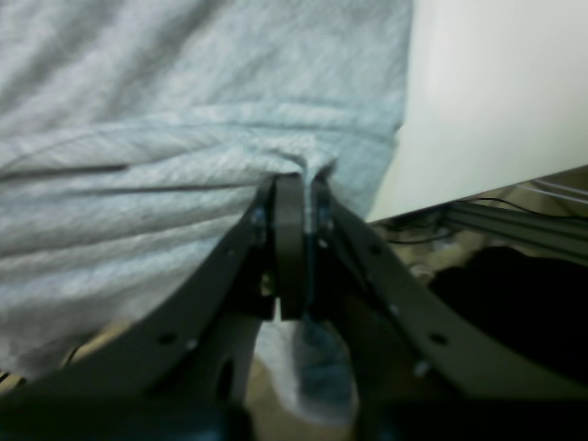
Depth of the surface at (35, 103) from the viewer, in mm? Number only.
124
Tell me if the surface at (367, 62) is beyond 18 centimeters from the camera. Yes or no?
No
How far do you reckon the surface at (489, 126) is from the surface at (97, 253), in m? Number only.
0.175
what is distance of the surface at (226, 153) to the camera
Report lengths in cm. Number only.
12.4
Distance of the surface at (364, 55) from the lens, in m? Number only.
0.130
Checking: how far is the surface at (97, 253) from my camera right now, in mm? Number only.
132
